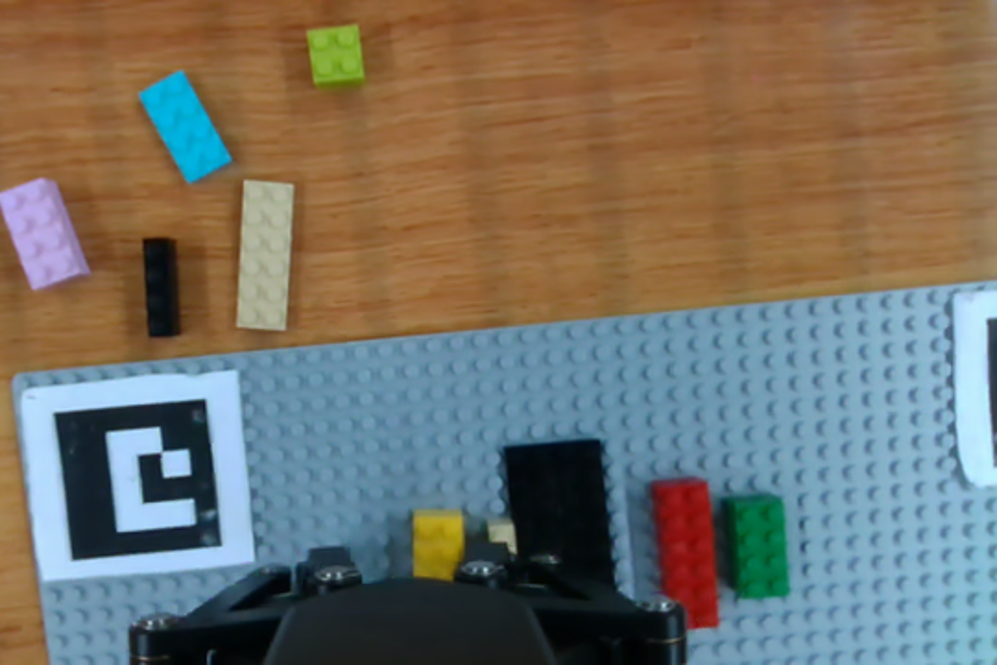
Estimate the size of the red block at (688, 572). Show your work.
Real size ≈ 5.0 cm
Edges: (679, 479), (694, 627)
Apparent size = √((694 - 679)² + (627 - 479)²) = 149 px
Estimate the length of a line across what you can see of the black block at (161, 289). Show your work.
Real size ≈ 3.1 cm
Edges: (159, 238), (164, 336)
Apparent size = √((164 - 159)² + (336 - 238)²) = 98 px
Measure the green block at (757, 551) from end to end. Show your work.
Real size ≈ 3.3 cm
Edges: (752, 497), (762, 597)
Apparent size = √((762 - 752)² + (597 - 497)²) = 100 px
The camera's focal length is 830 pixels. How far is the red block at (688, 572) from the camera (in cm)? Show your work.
Depth = focal length · real size / apparent size = 830 · 5.0 / 149 = 27.9 cm
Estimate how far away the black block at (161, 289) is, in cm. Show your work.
Depth = focal length · real size / apparent size = 830 · 3.1 / 98 = 26.3 cm
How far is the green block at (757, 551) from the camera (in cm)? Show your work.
Depth = focal length · real size / apparent size = 830 · 3.3 / 100 = 27.4 cm
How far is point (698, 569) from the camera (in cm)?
27.3
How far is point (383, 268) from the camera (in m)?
0.278
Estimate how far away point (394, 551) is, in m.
0.284
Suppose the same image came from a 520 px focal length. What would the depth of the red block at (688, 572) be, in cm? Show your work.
Depth = focal length · real size / apparent size = 520 · 5.0 / 149 = 17.4 cm
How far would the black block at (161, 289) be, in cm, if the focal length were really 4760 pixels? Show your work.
Depth = focal length · real size / apparent size = 4760 · 3.1 / 98 = 150.6 cm
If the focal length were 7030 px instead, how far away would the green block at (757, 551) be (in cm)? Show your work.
Depth = focal length · real size / apparent size = 7030 · 3.3 / 100 = 232.0 cm
